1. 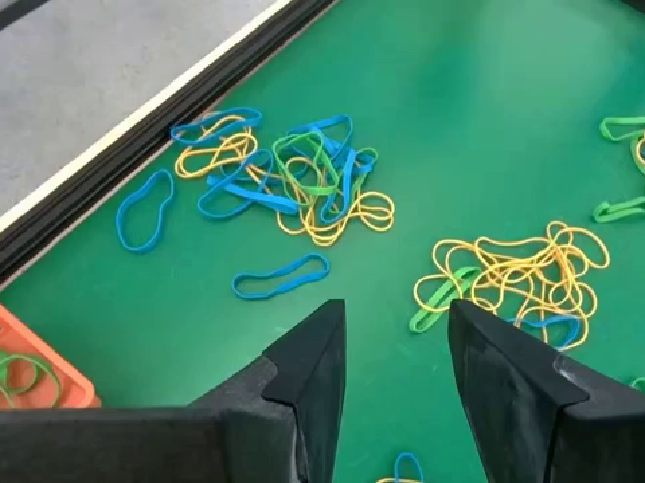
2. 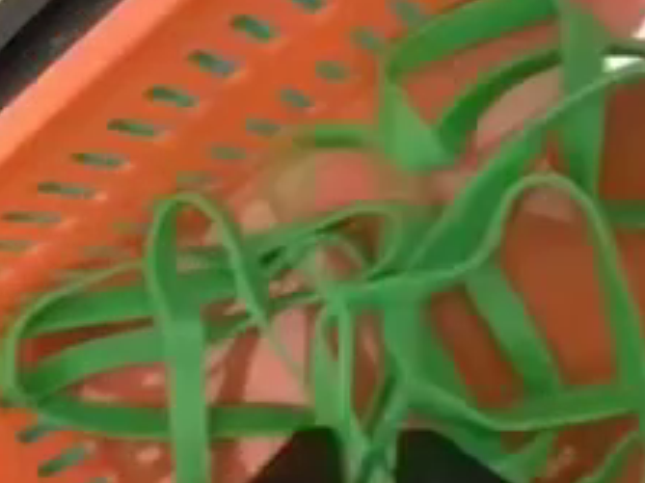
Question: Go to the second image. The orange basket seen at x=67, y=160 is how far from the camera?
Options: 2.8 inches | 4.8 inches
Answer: 4.8 inches

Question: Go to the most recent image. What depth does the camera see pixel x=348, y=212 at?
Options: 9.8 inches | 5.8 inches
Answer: 5.8 inches

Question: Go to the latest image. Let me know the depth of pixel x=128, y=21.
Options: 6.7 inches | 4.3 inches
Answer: 4.3 inches

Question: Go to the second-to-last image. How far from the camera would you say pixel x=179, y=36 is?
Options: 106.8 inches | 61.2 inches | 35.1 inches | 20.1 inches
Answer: 61.2 inches

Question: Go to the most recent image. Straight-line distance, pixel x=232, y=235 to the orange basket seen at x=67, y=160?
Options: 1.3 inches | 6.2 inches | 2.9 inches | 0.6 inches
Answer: 1.3 inches

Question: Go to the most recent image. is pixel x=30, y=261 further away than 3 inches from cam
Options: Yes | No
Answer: Yes

